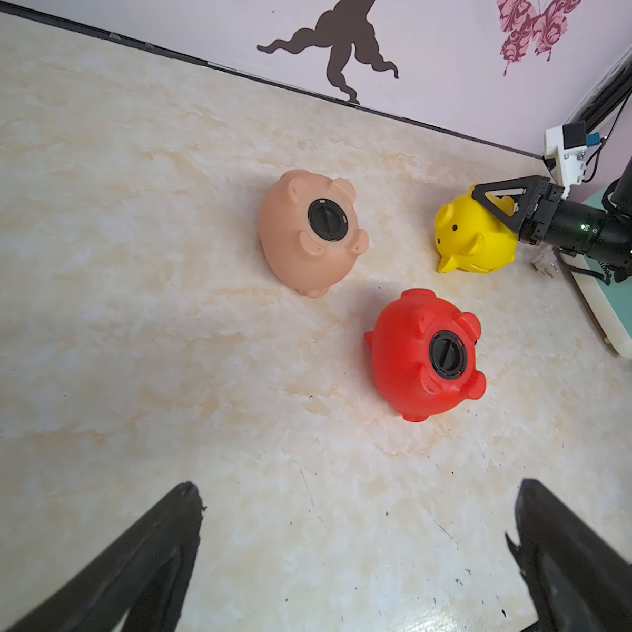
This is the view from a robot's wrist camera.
Query: In relation to the yellow piggy bank at 475,242, is the peach-pink piggy bank at 314,240 right or left in the image?
Result: left
Query: In the photo, compared with the yellow piggy bank at 475,242, is the red piggy bank at 422,338 down or up?
Result: down
Query: Measured from the peach-pink piggy bank at 314,240, is the red piggy bank at 422,338 up or down in the camera frame?
Result: down
Query: Based on the image, should the gripper go right or left to line up with the red piggy bank at 422,338?
Result: right
